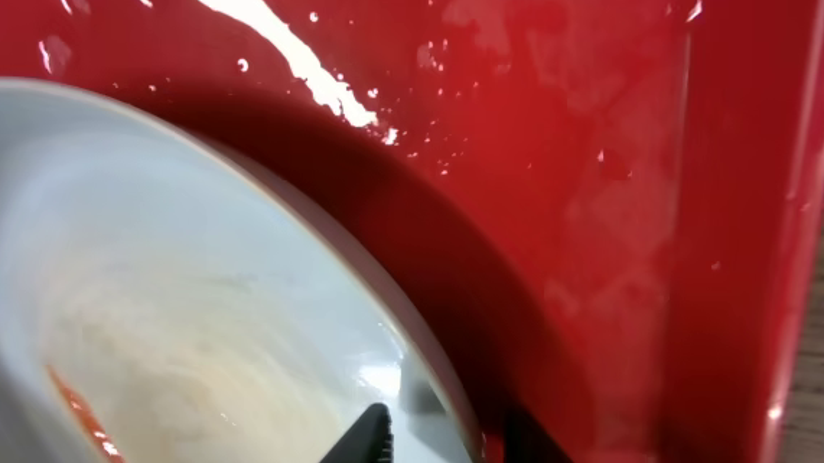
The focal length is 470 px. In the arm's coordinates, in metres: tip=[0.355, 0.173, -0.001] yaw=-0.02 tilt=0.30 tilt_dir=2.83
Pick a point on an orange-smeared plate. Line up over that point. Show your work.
Orange-smeared plate: pixel (207, 284)
Where the gripper would land: (446, 425)
Offset right in the image: about -0.053 m
Offset up in the image: about 0.024 m
Image right, in the arm's axes = (cos(yaw), sin(yaw)) = (cos(-0.02), sin(-0.02)) = (1.000, -0.020)
Image up, in the arm's axes = (-sin(yaw), cos(yaw)) = (0.020, 1.000)
Move = offset right * image right + offset up * image up = -0.053 * (1.000, -0.020) + 0.024 * (0.020, 1.000) = (-0.053, 0.025) m
Target = tip + move = (0.355, 0.173) + (-0.053, 0.025) = (0.302, 0.198) m
Distance to move = sqrt((-0.053)^2 + 0.025^2) = 0.059 m
Lined up before moving (within 0.02 m)? 0.059 >= 0.02, so no
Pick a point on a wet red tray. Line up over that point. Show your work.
Wet red tray: pixel (596, 212)
Where the gripper would land: (446, 425)
Offset right in the image: about 0.024 m
Offset up in the image: about 0.044 m
Image right, in the arm's axes = (cos(yaw), sin(yaw)) = (cos(-0.02), sin(-0.02)) = (1.000, -0.020)
Image up, in the arm's axes = (-sin(yaw), cos(yaw)) = (0.020, 1.000)
Move = offset right * image right + offset up * image up = 0.024 * (1.000, -0.020) + 0.044 * (0.020, 1.000) = (0.025, 0.044) m
Target = tip + move = (0.355, 0.173) + (0.025, 0.044) = (0.380, 0.217) m
Distance to move = sqrt(0.025^2 + 0.044^2) = 0.051 m
Lined up before moving (within 0.02 m)? 0.051 >= 0.02, so no
